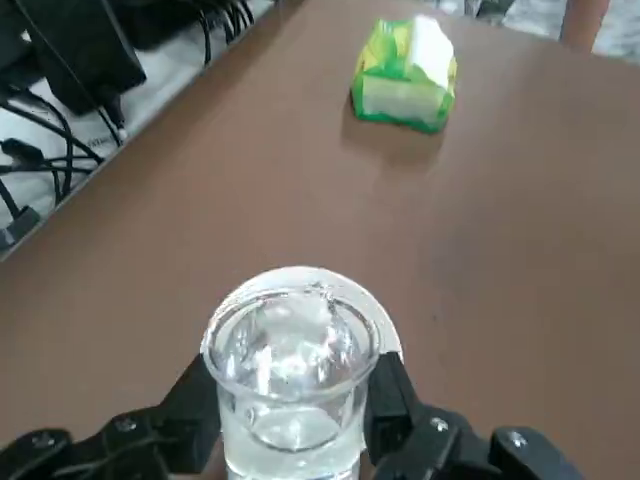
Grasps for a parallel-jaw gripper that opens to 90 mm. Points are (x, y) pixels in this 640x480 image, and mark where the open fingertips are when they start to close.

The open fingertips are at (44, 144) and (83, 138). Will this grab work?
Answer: Yes

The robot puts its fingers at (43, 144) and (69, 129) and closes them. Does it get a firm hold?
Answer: Yes

